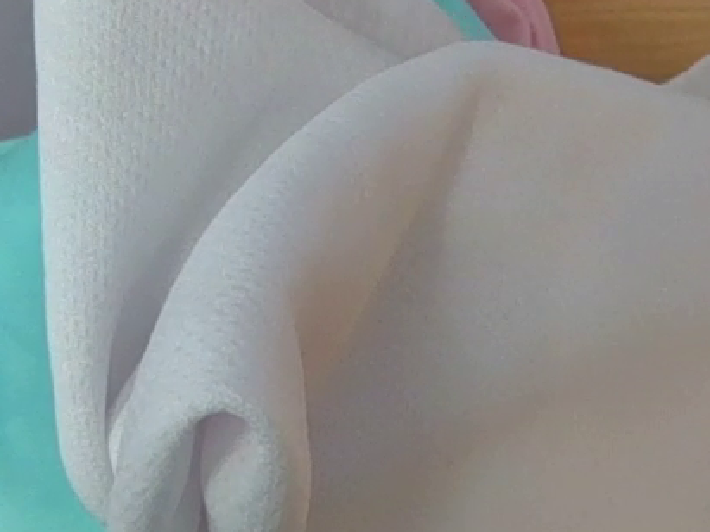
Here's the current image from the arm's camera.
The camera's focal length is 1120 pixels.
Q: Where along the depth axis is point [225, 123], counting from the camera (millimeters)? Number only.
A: 132
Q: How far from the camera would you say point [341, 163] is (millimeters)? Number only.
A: 130
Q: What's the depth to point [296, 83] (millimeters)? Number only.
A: 136
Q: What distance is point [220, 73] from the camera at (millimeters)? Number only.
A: 131
